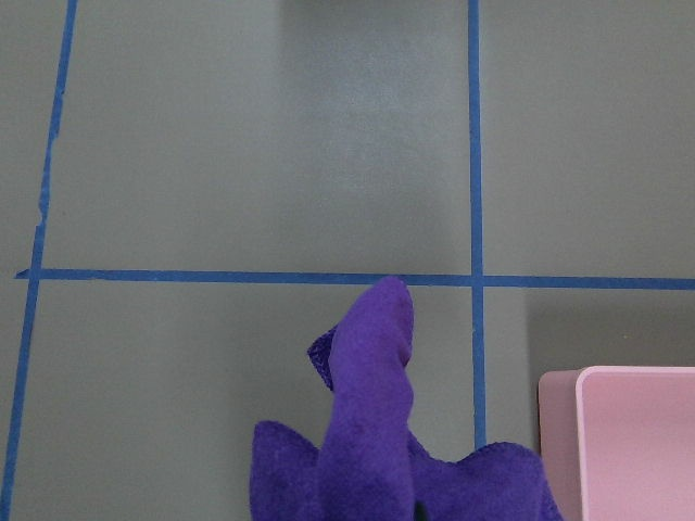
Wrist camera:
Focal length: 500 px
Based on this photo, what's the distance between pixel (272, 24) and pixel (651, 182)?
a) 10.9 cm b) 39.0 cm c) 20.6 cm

b

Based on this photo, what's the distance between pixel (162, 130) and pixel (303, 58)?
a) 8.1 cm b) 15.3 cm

b

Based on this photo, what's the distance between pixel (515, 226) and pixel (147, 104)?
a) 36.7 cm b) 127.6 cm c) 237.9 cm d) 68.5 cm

a

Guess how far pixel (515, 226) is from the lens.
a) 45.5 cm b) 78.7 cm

a

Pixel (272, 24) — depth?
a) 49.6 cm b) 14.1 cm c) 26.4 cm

a

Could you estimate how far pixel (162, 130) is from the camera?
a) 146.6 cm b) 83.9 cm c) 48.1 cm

c

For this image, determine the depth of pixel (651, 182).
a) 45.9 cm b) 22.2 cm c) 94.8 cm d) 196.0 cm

a

